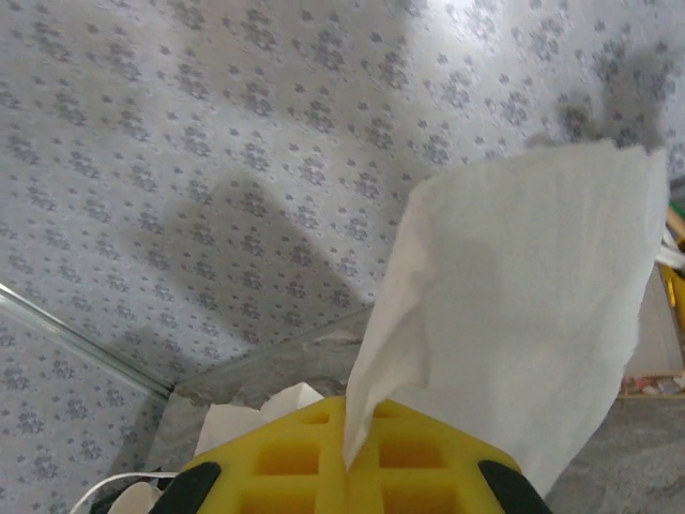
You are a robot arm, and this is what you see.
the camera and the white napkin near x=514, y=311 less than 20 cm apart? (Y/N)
Y.
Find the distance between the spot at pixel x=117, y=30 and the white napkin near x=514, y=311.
About 58.1 cm.
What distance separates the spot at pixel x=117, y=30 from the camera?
About 51.1 cm.
